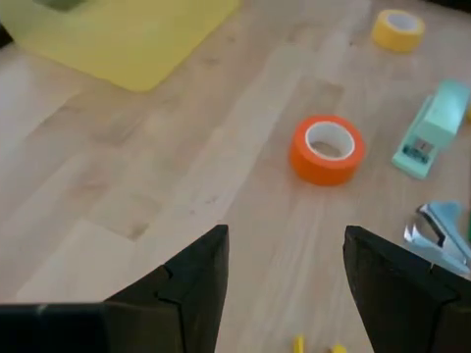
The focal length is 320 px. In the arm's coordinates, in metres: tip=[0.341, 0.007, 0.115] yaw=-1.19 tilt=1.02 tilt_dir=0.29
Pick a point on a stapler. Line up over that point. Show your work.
Stapler: pixel (423, 241)
Going straight down, the gripper lands at: (246, 323)
Offset right in the image ≈ 0.119 m
Offset up in the image ≈ 0.048 m
Image right, in the arm's axes = (cos(yaw), sin(yaw)) = (cos(-1.19), sin(-1.19)) = (0.372, -0.928)
Image up, in the arm's axes = (-sin(yaw), cos(yaw)) = (0.928, 0.372)
Move = offset right × image right + offset up × image up = 0.119 × (0.372, -0.928) + 0.048 × (0.928, 0.372) = (0.089, -0.093) m
Target = tip + move = (0.341, 0.007) + (0.089, -0.093) = (0.430, -0.086) m
Length of the move = √(0.089² + (-0.093)²) = 0.129 m
Lined up before the move (within 0.02 m)? 0.129 ≥ 0.02, so no
